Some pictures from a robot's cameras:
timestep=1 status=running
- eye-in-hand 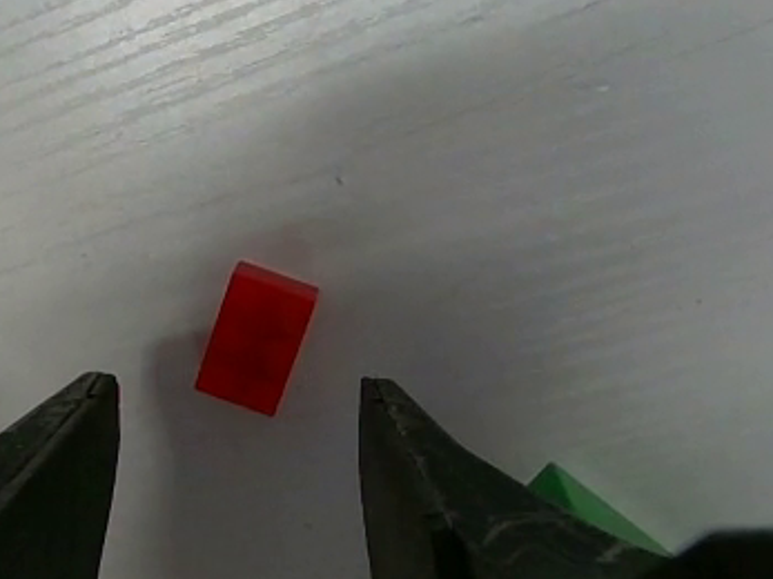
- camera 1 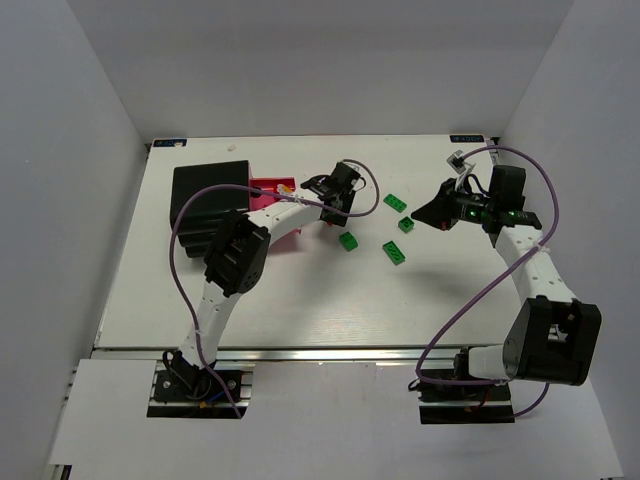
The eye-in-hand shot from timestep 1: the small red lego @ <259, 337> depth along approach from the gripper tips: 14 mm
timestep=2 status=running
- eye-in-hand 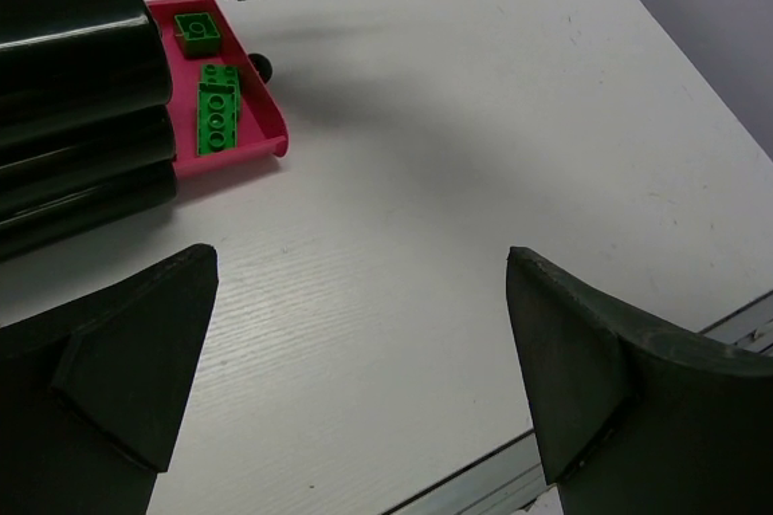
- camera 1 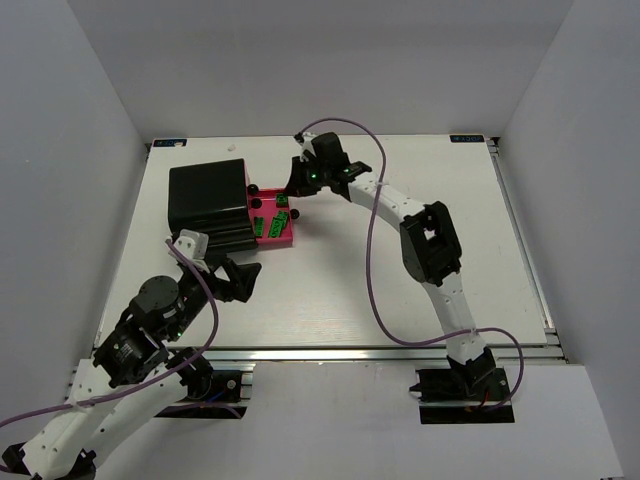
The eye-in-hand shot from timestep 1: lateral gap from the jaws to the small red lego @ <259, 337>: right 4 mm
